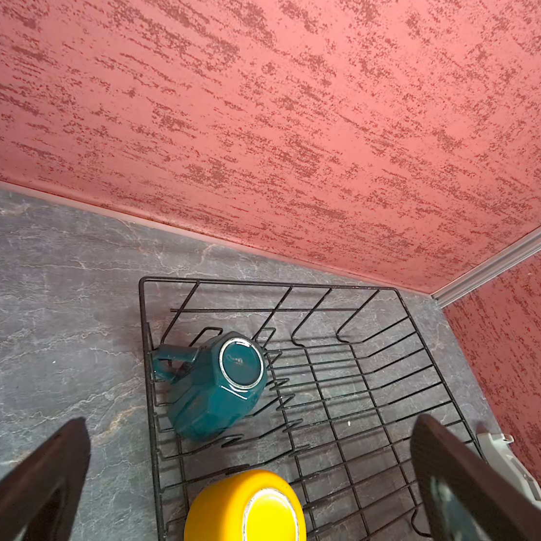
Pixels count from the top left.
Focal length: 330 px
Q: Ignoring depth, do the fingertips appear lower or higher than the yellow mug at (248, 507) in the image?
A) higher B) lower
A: A
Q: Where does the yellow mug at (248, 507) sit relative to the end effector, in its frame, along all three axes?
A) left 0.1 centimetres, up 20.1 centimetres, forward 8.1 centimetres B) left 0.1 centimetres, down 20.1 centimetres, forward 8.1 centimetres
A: B
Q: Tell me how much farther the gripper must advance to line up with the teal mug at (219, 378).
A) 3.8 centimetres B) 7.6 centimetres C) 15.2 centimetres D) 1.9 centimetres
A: C
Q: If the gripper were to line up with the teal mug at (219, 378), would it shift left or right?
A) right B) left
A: B
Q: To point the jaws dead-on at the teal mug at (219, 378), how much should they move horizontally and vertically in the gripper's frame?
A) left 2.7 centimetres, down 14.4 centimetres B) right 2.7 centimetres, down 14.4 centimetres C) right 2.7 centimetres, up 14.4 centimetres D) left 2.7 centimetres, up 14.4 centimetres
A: A
